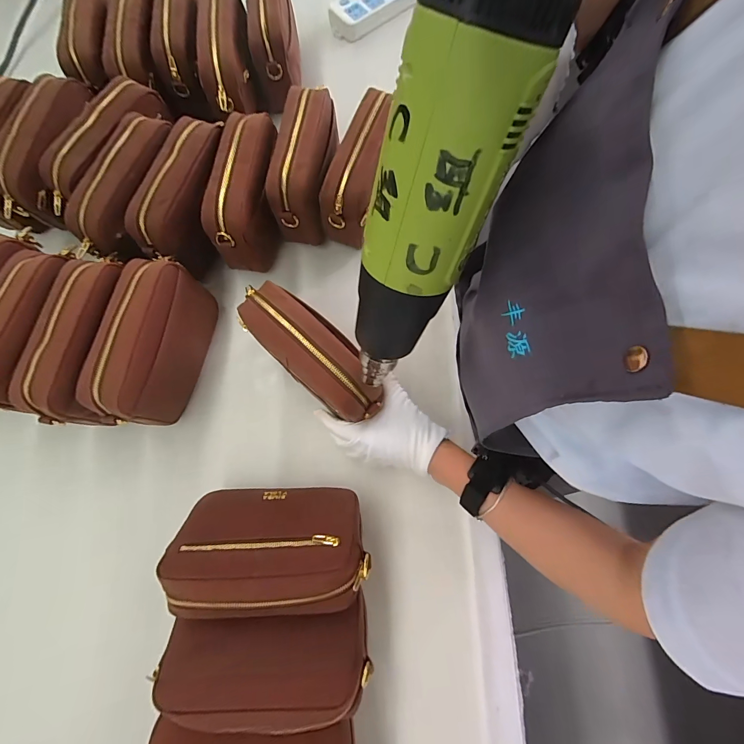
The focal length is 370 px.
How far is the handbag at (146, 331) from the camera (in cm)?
46.2
